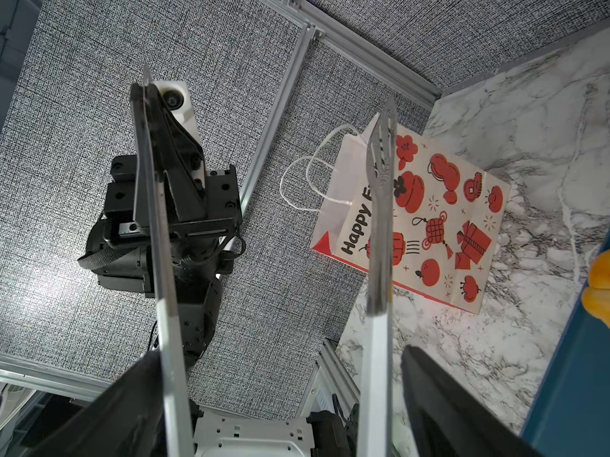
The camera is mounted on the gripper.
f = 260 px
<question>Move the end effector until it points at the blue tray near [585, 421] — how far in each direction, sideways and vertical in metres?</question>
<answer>right 0.311 m / down 0.202 m</answer>
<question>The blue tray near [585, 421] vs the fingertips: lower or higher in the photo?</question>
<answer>lower</answer>
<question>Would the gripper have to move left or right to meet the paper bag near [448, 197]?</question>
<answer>right</answer>
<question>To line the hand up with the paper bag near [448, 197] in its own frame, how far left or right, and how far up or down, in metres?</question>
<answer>right 0.251 m / down 0.056 m</answer>
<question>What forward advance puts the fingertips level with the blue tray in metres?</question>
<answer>0.091 m</answer>
